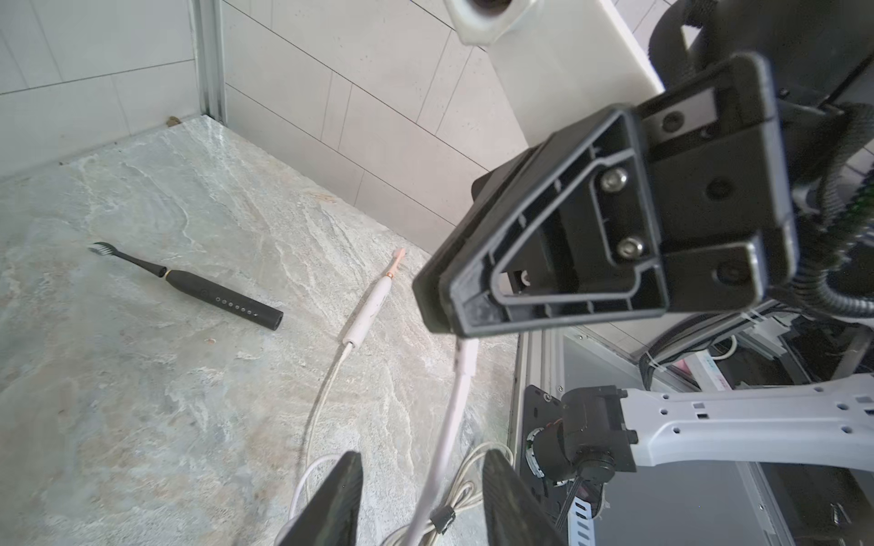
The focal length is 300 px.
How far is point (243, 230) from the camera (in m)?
0.448
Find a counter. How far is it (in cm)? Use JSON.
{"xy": [119, 426], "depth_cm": 27.6}
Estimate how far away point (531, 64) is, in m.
0.121
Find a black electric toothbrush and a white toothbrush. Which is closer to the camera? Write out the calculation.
Black electric toothbrush: at (222, 303), depth ≈ 36.1 cm
White toothbrush: at (371, 312), depth ≈ 43.0 cm
Comparison: 36.1 < 43.0
Answer: black electric toothbrush
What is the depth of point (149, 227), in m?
0.394
